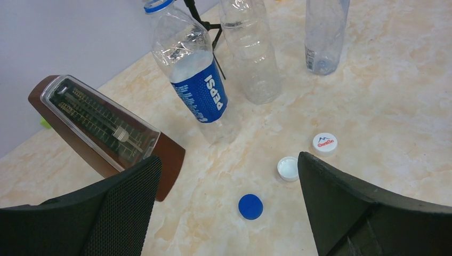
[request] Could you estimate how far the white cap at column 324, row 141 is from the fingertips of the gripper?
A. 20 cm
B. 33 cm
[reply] A
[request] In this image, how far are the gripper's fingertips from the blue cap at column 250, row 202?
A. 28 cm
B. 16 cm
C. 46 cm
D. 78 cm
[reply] B
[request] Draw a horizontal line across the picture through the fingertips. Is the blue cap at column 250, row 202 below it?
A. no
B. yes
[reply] B
